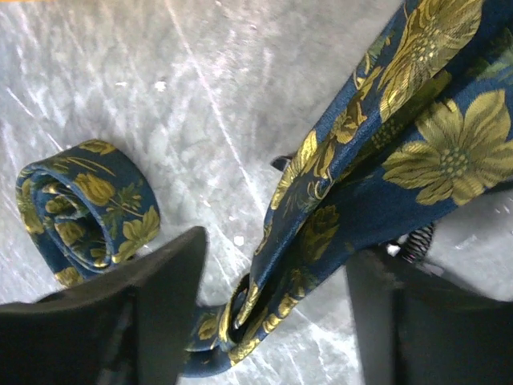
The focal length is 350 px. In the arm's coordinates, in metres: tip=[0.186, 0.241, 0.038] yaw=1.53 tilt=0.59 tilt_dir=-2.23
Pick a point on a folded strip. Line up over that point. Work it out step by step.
Folded strip: at (423, 121)
Spot straight below the gripper: (305, 203)
Gap right in the image ≈ 0.051 m
Gap up in the image ≈ 0.057 m
Image right, in the arm's axes = (cos(yaw), sin(yaw)) = (cos(1.53), sin(1.53)) = (0.041, 0.999)
Image up, in the arm's axes = (-sin(yaw), cos(yaw)) = (-0.999, 0.041)
Move = gap right · image right + gap up · image up = 0.051 · (0.041, 0.999) + 0.057 · (-0.999, 0.041) = (-0.055, 0.053) m
New position = tip + move = (0.186, 0.241) + (-0.055, 0.053) = (0.131, 0.294) m
Length of the move = √((-0.055)² + 0.053²) = 0.076 m
Lined up to begin with (within 0.02 m)? 0.076 ≥ 0.02, so no
